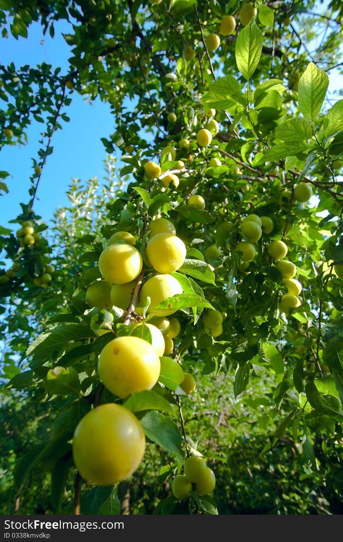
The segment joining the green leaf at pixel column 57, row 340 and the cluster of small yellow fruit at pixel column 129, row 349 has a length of 0.070 metres.
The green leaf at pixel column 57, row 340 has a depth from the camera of 0.198 metres.
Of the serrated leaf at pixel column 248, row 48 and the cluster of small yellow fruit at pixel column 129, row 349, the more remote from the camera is the serrated leaf.
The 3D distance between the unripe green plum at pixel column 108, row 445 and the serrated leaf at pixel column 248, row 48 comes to 0.318 metres.
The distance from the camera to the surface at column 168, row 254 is 0.207 metres.
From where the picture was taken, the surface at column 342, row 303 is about 0.297 metres away.
